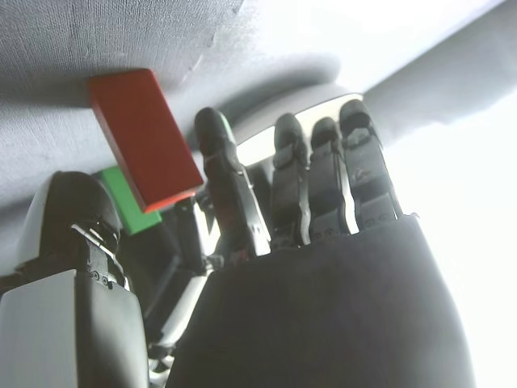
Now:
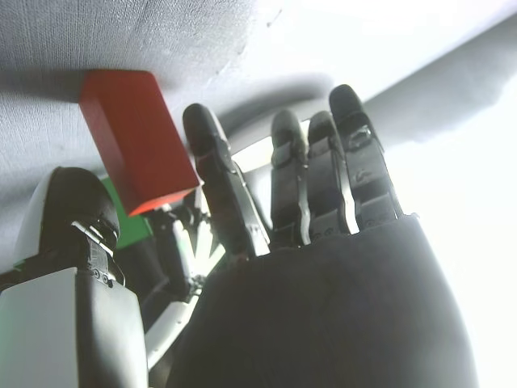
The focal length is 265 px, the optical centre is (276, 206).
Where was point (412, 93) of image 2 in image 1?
[436, 68]
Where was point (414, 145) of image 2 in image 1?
[440, 126]
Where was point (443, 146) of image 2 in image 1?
[473, 126]
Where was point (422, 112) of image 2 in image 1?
[449, 89]
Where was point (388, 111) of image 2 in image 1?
[410, 89]
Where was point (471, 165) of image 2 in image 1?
[505, 146]
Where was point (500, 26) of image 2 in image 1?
out of view
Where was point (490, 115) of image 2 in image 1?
out of view
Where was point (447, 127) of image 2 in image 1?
[478, 104]
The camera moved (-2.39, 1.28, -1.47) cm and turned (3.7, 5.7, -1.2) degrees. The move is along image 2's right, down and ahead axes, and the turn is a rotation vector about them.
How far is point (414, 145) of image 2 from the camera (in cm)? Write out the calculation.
Same point in image 1: (440, 126)
Lens distortion: small
Corrected for the turn = (440, 126) rotated by (-3.7, -5.7, 1.2) degrees = (405, 151)
Shift in x = 405 - 414 = -9 px, too small to triangulate
Depth by eye ~ 50.1 cm
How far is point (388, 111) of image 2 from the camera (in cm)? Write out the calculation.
Same point in image 1: (410, 89)
Lens distortion: small
Corrected for the turn = (410, 89) rotated by (-3.7, -5.7, 1.2) degrees = (378, 116)
Shift in x = 378 - 388 = -10 px
Pixels from centre = 378 - 276 = 102 px
Depth = (focal length * move right - pixels from centre * move ahead) / shift = (265 * (-2.39) - 102 * (-1.47)) / (-10) = (-633.35 - (-149.94)) / (-10) = -483.41 / (-10) = 48.3 cm
